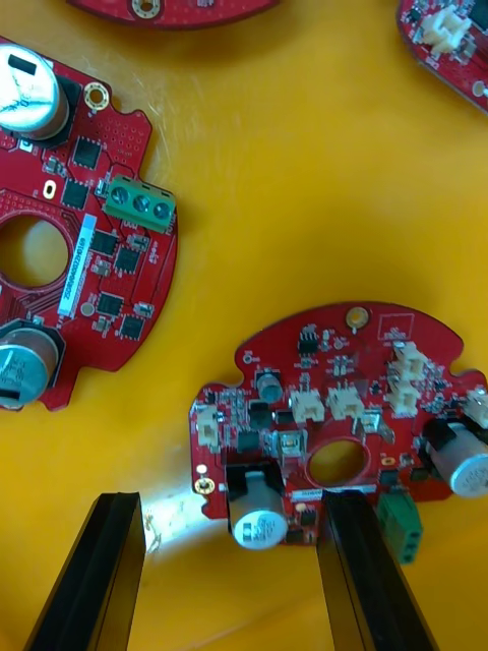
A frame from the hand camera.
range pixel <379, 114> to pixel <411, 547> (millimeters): 130
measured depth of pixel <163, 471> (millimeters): 130
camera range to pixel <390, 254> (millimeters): 119
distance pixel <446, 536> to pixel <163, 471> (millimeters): 105
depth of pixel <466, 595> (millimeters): 128
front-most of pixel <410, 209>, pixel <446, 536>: pixel <410, 209>
